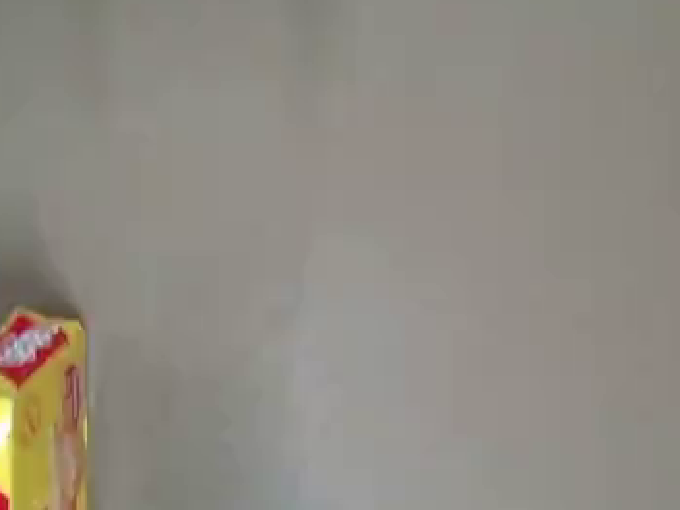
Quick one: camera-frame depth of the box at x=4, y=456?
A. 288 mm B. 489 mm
A
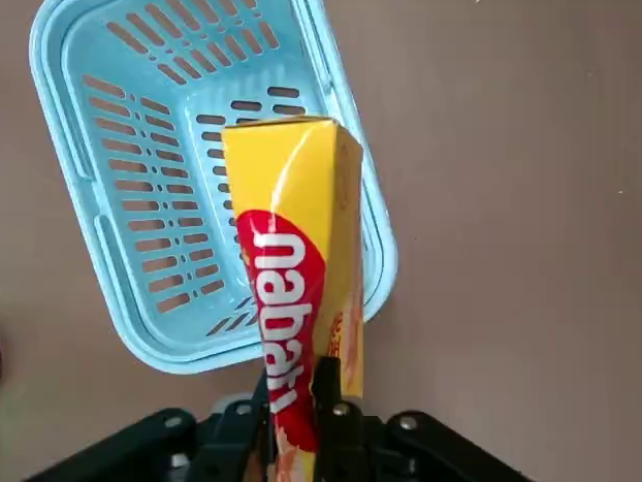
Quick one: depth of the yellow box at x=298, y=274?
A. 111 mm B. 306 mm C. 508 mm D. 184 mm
A
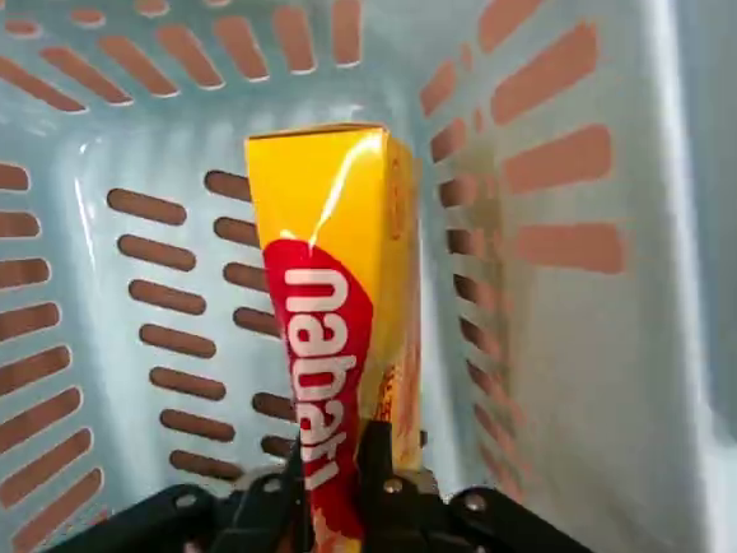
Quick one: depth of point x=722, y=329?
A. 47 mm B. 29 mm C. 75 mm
C
